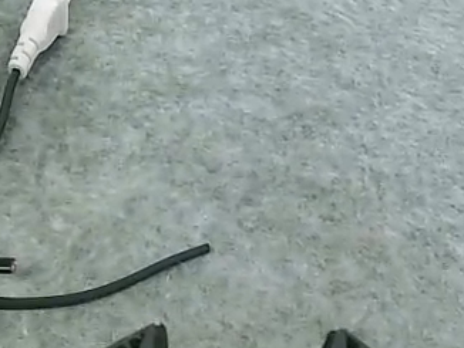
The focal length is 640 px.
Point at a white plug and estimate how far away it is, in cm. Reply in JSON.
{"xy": [47, 16], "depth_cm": 25.8}
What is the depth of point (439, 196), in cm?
25.4
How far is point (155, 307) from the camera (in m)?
0.204
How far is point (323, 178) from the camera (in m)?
0.250
